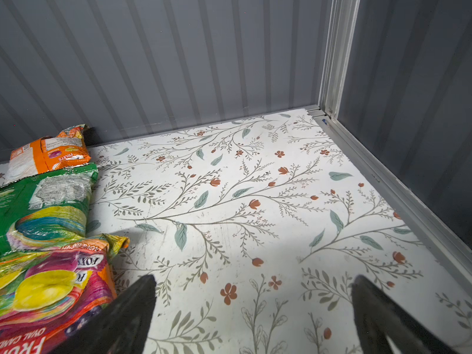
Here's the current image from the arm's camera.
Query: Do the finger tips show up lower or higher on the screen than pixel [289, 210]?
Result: In the picture, the finger tips appear lower than pixel [289, 210].
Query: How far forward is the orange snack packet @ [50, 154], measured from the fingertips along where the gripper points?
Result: Looks like 9.8 inches.
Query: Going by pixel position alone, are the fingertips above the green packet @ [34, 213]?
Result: No.
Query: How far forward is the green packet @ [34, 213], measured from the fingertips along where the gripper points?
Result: Looks like 5.1 inches.
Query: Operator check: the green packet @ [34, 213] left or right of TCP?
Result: Hmm, left.
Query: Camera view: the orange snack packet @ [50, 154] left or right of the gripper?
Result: Left, no doubt.
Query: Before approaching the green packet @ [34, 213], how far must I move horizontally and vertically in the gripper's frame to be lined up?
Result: Shift 10.0 inches left and 2.2 inches down.
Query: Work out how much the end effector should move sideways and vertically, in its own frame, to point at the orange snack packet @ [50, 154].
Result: Move 13.1 inches left and 1.4 inches down.
